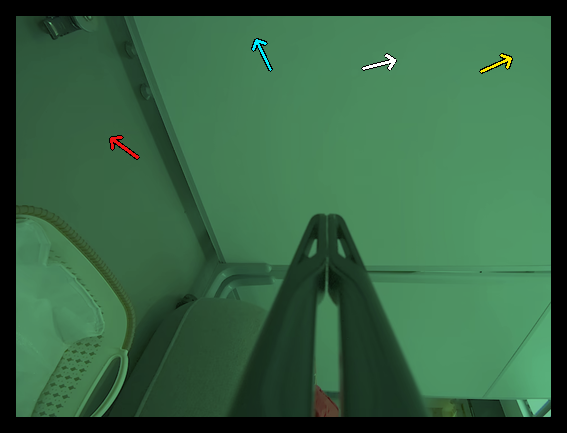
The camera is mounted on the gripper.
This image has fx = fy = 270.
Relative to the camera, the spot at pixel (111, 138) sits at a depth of 0.670 meters.
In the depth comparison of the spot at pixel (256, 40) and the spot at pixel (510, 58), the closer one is the spot at pixel (510, 58).
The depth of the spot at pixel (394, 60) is 0.528 meters.
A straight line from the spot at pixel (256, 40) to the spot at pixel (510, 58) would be 0.511 meters long.
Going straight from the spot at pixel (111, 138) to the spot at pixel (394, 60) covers 0.647 meters.
